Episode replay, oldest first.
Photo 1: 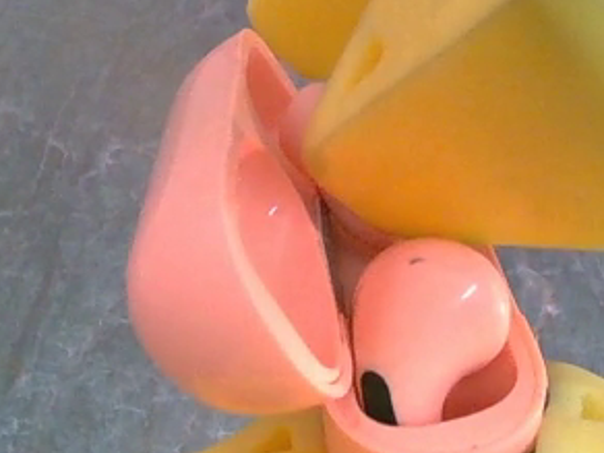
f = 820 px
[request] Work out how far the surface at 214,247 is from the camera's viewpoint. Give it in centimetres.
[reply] 6.7 cm
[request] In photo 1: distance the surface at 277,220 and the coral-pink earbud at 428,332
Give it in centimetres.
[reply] 1.7 cm
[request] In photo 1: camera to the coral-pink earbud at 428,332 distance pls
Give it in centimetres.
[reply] 7.5 cm
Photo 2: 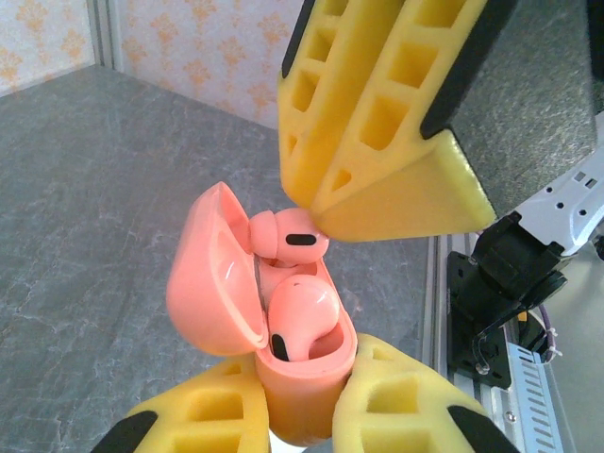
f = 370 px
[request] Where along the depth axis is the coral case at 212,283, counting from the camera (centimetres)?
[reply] 6.6 cm
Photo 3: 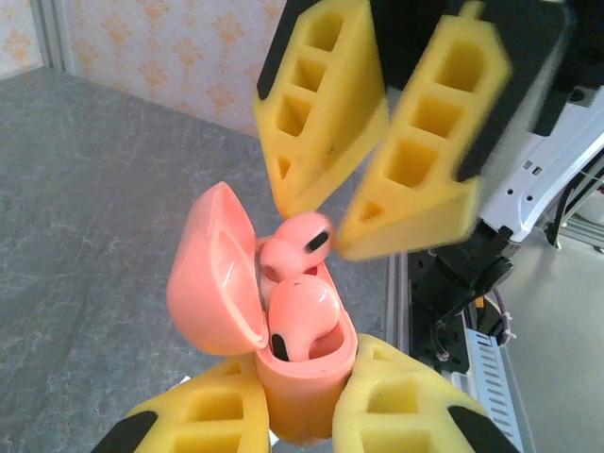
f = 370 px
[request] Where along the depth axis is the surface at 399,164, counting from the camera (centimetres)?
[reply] 9.3 cm
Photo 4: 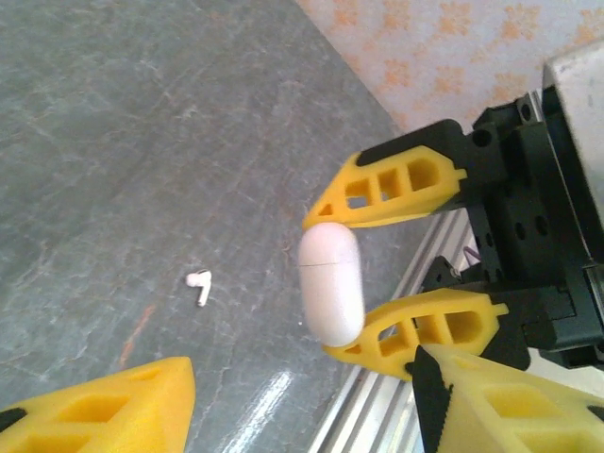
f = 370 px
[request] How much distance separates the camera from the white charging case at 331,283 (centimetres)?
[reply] 12.2 cm
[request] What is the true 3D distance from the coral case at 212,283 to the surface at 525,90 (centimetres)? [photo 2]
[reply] 6.4 cm
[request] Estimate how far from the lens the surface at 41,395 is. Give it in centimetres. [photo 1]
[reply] 37.2 cm
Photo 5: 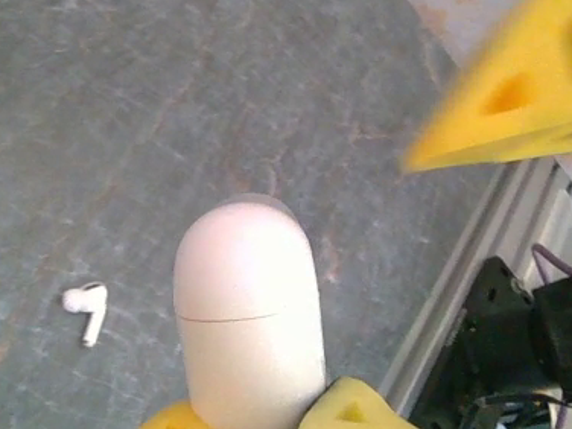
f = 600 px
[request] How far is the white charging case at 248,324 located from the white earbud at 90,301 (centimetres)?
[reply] 25.0 cm
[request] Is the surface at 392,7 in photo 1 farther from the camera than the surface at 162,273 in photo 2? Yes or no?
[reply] no
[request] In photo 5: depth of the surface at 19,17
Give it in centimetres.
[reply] 34.8 cm
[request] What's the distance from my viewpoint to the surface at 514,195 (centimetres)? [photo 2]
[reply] 7.8 cm
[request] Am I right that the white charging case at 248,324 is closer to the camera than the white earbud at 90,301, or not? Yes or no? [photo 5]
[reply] yes
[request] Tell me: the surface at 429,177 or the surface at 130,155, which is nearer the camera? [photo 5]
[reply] the surface at 130,155
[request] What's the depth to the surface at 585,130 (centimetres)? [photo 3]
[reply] 33.4 cm
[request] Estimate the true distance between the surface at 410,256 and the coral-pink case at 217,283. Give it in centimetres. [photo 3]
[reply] 51.7 cm
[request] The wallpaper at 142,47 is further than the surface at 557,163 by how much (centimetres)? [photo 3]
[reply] 35.1 cm
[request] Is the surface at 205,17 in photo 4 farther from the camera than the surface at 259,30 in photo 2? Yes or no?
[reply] no
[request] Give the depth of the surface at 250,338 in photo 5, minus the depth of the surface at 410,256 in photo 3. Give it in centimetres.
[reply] -46.4 cm
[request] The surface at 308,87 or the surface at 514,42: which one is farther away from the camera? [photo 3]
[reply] the surface at 308,87
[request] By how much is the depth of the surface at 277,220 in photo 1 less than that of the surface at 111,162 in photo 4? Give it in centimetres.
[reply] 27.0 cm
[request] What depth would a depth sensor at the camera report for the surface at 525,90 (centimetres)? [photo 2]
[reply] 6.4 cm
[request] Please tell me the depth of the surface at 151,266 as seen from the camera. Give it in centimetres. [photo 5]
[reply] 34.8 cm
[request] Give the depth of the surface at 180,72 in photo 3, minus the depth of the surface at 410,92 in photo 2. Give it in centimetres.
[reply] 64.4 cm
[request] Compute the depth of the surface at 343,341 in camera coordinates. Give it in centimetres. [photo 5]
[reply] 41.9 cm
